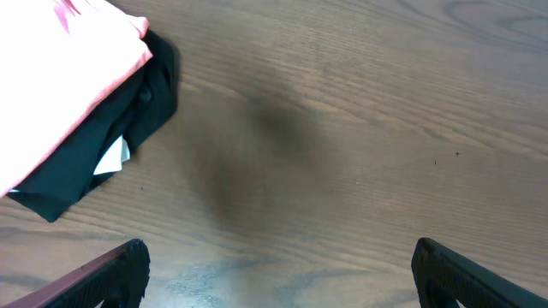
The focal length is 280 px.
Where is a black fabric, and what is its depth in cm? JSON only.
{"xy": [138, 107], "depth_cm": 28.6}
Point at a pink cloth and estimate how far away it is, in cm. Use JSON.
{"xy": [73, 50], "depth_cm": 21.5}
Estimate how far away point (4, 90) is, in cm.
19.9
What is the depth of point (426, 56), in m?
0.423
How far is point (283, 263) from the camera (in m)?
0.298
